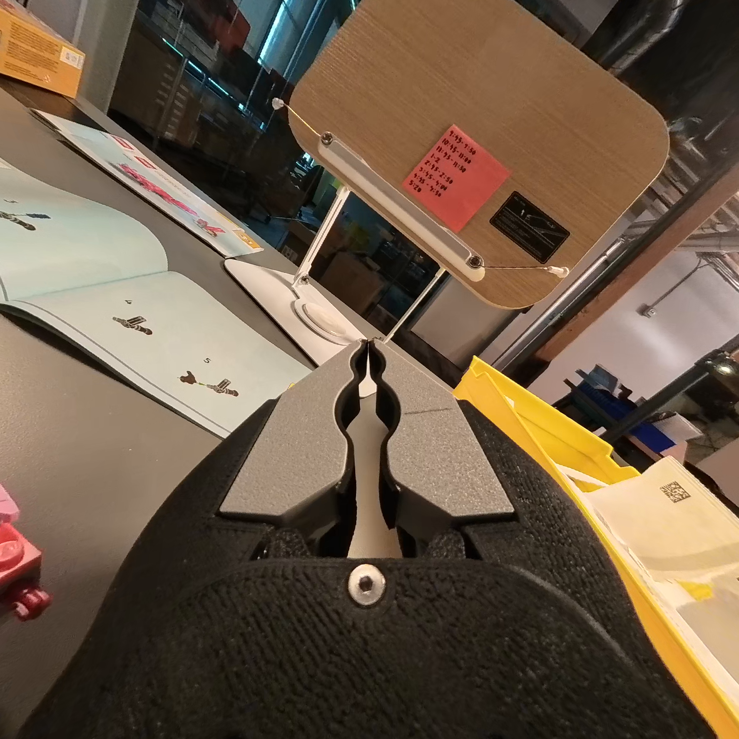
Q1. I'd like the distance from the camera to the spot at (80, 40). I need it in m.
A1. The spot at (80, 40) sits about 2.212 meters away.

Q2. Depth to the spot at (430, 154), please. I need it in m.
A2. I'd estimate 0.316 meters.

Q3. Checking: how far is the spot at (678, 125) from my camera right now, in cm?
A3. Somewhere near 220.1 centimeters.

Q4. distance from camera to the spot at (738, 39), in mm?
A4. Depth: 2036 millimeters.

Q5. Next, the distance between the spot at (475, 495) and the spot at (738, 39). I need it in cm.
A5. ~380.1 centimeters

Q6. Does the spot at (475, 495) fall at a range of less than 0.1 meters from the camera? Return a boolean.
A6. true

